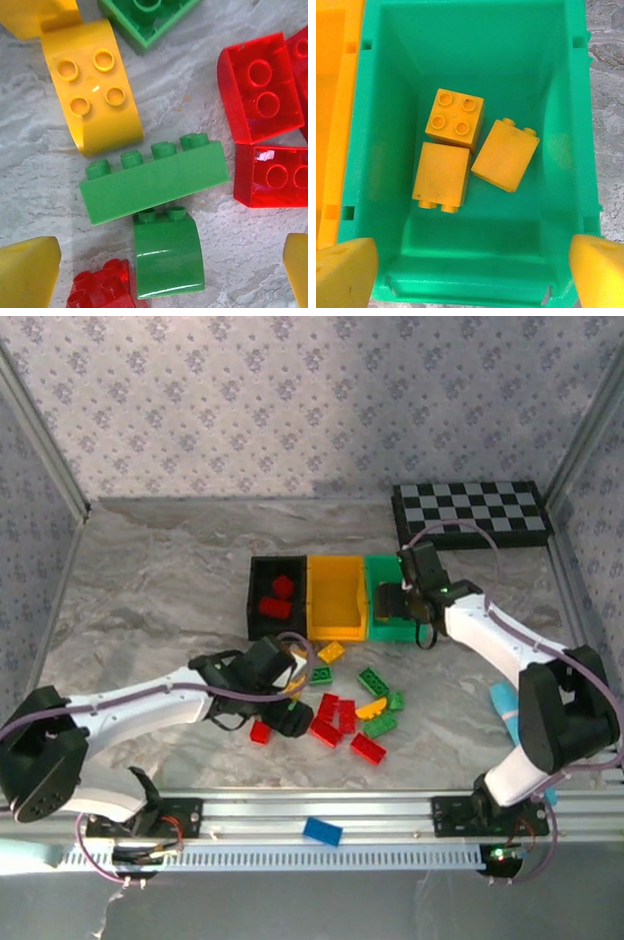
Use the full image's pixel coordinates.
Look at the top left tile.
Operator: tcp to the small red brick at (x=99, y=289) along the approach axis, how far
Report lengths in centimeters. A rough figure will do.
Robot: around 1 centimeter
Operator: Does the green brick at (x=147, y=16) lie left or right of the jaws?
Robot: left
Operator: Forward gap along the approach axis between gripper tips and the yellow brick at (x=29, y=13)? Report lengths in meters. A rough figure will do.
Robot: around 0.05 meters
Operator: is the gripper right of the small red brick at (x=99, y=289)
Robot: yes
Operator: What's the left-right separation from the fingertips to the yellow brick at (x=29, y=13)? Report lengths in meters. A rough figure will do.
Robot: left by 0.06 meters
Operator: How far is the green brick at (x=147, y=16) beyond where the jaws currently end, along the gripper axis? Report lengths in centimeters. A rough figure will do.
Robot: around 6 centimeters
